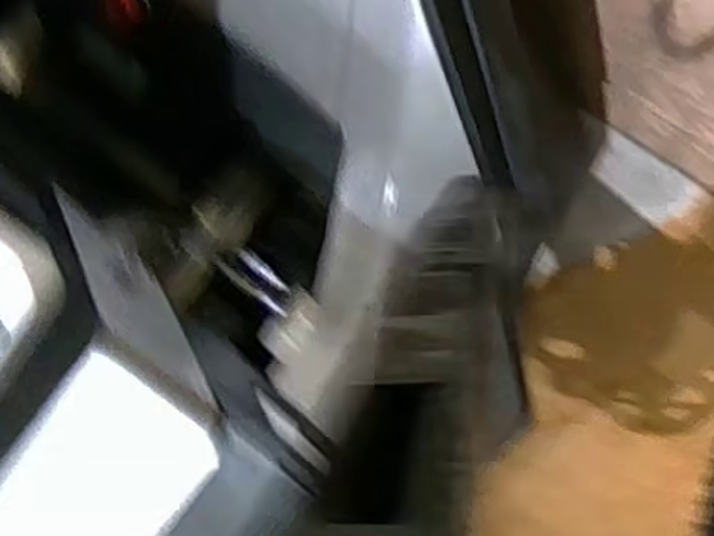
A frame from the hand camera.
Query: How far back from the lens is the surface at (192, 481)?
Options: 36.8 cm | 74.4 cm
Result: 36.8 cm
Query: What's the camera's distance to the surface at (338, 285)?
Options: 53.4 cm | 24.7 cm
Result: 53.4 cm
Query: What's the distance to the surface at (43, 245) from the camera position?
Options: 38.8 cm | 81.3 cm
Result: 38.8 cm
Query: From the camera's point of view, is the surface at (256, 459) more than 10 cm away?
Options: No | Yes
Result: Yes
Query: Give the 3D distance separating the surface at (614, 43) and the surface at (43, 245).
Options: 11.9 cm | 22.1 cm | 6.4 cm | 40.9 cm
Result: 40.9 cm
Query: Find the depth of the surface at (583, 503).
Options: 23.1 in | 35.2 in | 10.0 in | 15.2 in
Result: 35.2 in
